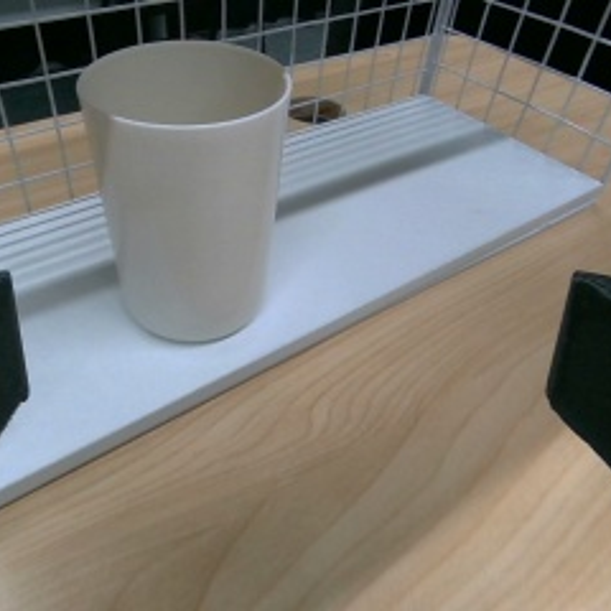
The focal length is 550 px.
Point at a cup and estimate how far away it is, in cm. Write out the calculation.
Pixel: (184, 98)
Edges: (184, 42), (184, 339)
Size in pixels = 339 - 42 = 297 px
True size ~ 11.7 cm
Distance from the camera = focal length * true size / size in pixels = 550 * 11.7 / 297 = 21.7 cm
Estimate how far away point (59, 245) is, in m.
0.28
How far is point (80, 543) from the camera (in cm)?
19.1
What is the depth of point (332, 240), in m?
0.29
